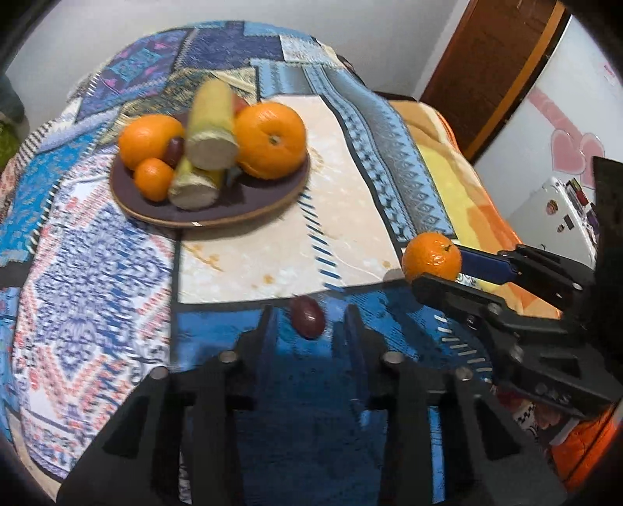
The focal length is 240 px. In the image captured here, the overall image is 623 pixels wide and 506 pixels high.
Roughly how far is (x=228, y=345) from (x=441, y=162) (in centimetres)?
30.2

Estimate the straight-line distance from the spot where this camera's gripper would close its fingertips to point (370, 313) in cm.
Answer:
4.7

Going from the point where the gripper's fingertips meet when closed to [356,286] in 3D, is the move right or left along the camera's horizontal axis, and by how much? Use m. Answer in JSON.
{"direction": "right", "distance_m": 0.031}

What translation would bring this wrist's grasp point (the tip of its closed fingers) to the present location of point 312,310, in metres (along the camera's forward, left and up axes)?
(0.000, -0.001, 0.002)

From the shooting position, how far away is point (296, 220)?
7.31 inches

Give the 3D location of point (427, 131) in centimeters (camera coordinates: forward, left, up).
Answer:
(26.4, -15.4, 16.0)

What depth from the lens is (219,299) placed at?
5.34 inches

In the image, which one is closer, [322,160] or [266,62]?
[322,160]

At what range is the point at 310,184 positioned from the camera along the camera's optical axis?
212 mm

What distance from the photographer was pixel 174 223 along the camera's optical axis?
136 millimetres

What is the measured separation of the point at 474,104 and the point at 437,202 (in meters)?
1.920

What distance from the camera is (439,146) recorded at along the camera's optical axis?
10.43 inches

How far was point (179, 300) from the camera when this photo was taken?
127 mm

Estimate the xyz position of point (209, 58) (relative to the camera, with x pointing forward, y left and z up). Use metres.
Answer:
(0.303, 0.189, 0.356)

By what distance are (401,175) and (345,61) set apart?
1.530 meters

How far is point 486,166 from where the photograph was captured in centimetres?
93.9

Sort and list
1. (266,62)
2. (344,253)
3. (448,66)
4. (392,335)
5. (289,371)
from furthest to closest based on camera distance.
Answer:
(448,66) > (266,62) > (344,253) > (392,335) > (289,371)

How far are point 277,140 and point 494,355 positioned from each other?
186 millimetres

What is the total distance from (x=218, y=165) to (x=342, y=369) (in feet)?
0.491

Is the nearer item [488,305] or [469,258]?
[488,305]

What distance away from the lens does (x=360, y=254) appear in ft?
0.591

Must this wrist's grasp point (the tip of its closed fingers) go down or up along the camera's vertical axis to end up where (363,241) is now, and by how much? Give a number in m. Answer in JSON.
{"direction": "up", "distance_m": 0.043}

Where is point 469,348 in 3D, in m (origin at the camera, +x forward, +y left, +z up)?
(0.143, -0.120, -0.074)

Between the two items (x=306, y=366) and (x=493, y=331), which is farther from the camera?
(x=306, y=366)

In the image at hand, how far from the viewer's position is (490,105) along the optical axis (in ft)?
3.857

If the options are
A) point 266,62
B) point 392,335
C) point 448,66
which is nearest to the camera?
point 392,335

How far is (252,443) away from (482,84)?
7.232ft
